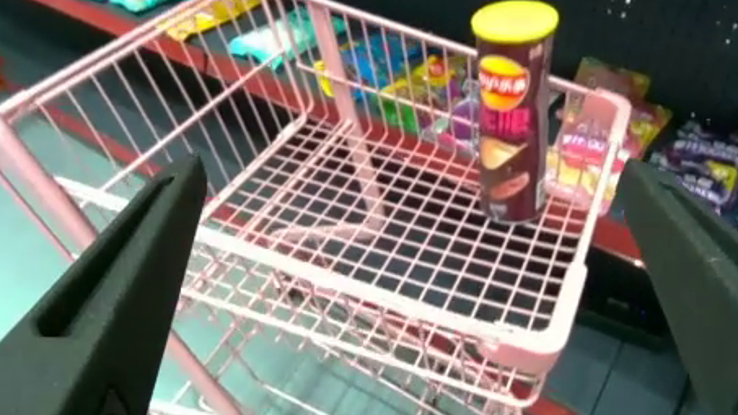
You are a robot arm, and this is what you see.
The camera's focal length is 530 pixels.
Checking: how far is the point at <276, 393> from my camera right now in millimetres? Reply in plain English. The point at <276, 393> has a depth from the camera of 1007 mm.
How far back from the lens is the can in millimetres? Reply in plain English. The distance from the camera to the can comes out to 455 mm.
